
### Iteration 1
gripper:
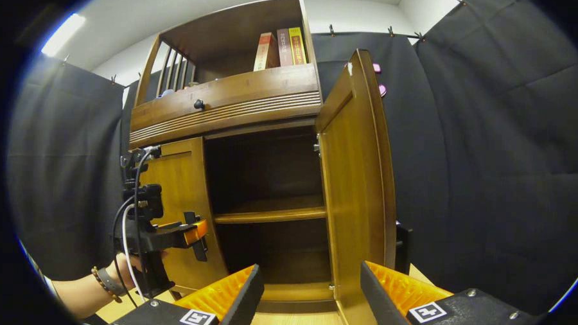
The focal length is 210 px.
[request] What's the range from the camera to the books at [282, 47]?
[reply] 0.616 m
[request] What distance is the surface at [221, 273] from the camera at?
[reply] 0.469 m
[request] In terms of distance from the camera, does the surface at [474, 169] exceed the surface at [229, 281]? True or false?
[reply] true
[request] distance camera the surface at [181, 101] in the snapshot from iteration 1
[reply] 0.493 m

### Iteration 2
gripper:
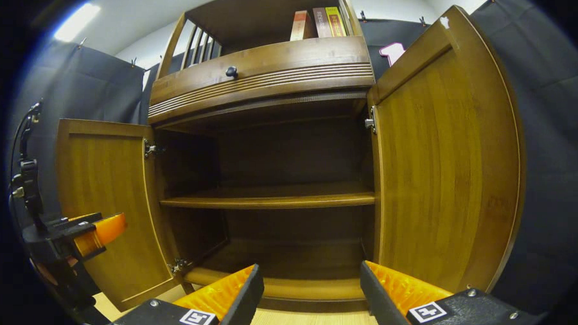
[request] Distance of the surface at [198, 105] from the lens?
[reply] 0.439 m
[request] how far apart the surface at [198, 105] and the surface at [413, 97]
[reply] 0.441 m
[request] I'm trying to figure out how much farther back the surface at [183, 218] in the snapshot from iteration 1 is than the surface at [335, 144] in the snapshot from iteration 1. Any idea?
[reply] 0.200 m
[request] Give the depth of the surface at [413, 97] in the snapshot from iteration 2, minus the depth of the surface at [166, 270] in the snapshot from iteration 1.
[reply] -0.320 m
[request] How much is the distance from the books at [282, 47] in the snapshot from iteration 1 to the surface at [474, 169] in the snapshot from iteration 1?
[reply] 1.046 m
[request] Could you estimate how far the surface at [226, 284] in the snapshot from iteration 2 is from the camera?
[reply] 0.109 m
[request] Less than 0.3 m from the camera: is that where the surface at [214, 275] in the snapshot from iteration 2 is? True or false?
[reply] false
